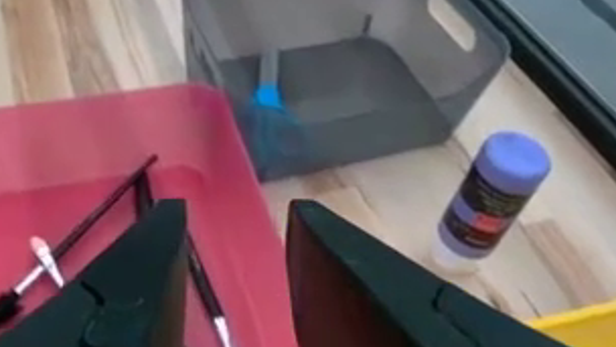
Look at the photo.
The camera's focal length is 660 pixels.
[request] Please identify which of the spot at column 367, row 289 and the spot at column 418, row 228 is nearest the camera.
[reply] Between the spot at column 367, row 289 and the spot at column 418, row 228, the one closer to the camera is the spot at column 367, row 289.
[request] Report the depth value at the spot at column 564, row 33.
[reply] The spot at column 564, row 33 is at a depth of 222 cm.
[request] Guess how far the spot at column 78, row 141 is from the lens.
[reply] The picture puts the spot at column 78, row 141 at a depth of 39 cm.
[request] Which of these is closer to the viewer: the spot at column 80, row 240 or the spot at column 114, row 289?
[reply] Looking at the spot at column 80, row 240 and the spot at column 114, row 289, the camera sits closer to the spot at column 114, row 289.
[request] What's the distance from my viewpoint to the spot at column 201, row 55?
[reply] Measured from the camera, the spot at column 201, row 55 is 44 cm away.
